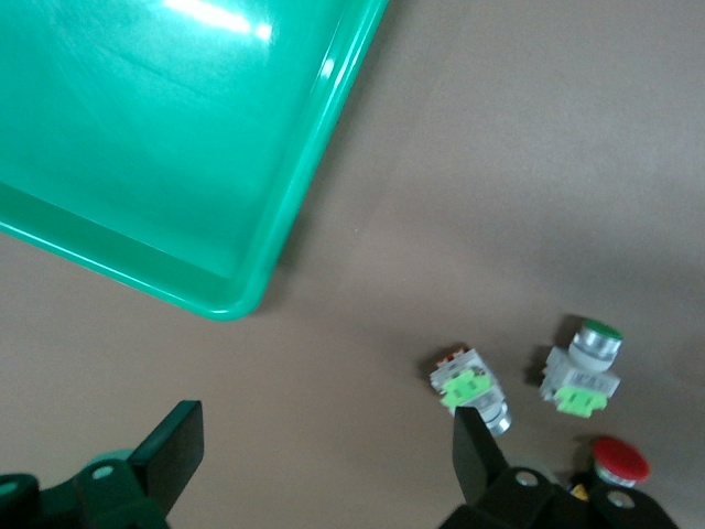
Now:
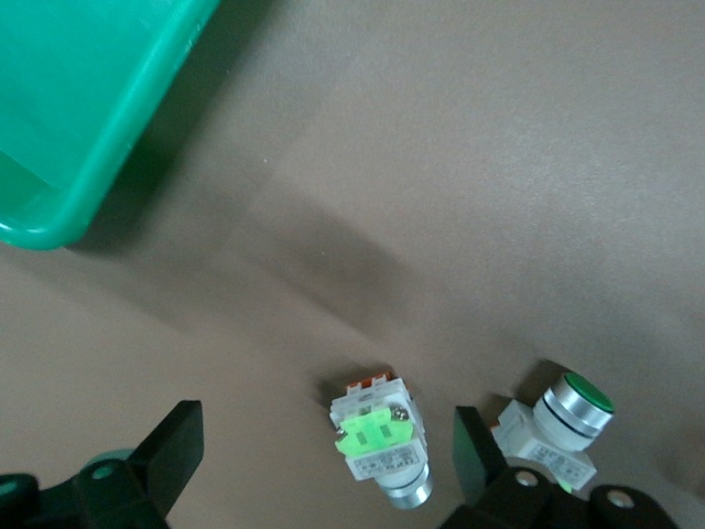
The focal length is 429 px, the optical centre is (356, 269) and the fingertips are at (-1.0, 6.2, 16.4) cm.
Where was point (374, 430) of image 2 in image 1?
[464, 386]
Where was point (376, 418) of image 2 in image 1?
[464, 377]
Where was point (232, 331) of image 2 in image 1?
[354, 342]
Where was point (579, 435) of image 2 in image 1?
[602, 360]
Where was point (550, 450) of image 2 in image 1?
[584, 374]
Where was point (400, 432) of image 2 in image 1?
[482, 384]
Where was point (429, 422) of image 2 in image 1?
[498, 374]
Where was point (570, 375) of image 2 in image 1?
[587, 321]
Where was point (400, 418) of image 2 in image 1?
[479, 374]
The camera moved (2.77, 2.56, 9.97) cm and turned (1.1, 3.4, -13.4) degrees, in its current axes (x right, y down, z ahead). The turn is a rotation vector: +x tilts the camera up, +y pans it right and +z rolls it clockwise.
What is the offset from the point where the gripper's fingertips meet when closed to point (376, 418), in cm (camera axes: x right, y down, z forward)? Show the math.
Same point in image 1: (464, 377)
Lens distortion: small
With the camera's turn undone = (464, 377) rotated by (-1.1, -3.4, 13.4) degrees = (409, 404)
Shift in x = 409 - 376 = 33 px
Pixels from centre = 409 - 356 = 53 px
Depth = (focal length * move right - pixels from centre * move ahead) / shift = (429 * 2.77 - 53 * 9.97) / 33 = (1188.33 - 528.41) / 33 = 659.92 / 33 = 20.0 cm
Right of the camera = (x - centre x) * depth / focal length = (376 - 356) * 20.0 / 429 = 0.9 cm
Down from the camera = (y - centre y) * depth / focal length = (418 - 269) * 20.0 / 429 = 6.9 cm
Offset = (right, down, depth) - fingertips = (0.9, 6.9, 20.0) - (-1.0, 6.2, 16.4) = (1.9, 0.7, 3.6) cm
Is that point where the fingertips would close? no
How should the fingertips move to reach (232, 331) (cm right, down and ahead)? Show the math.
Same point in image 1: (354, 342)
Lens distortion: small
With the camera's turn undone = (354, 342) rotated by (-1.1, -3.4, 13.4) degrees = (311, 345)
Shift in x = 311 - 232 = 79 px
Pixels from centre = 311 - 356 = -45 px
Depth = (focal length * move right - pixels from centre * move ahead) / shift = (429 * 2.77 - (-45) * 9.97) / 79 = (1188.33 - (-448.65)) / 79 = 1636.98 / 79 = 20.7 cm
Right of the camera = (x - centre x) * depth / focal length = (232 - 356) * 20.7 / 429 = -6.0 cm
Down from the camera = (y - centre y) * depth / focal length = (331 - 269) * 20.7 / 429 = 3.0 cm
Offset = (right, down, depth) - fingertips = (-6.0, 3.0, 20.7) - (-1.0, 6.2, 16.4) = (-5.0, -3.2, 4.3) cm
Is that point where the fingertips would close? no
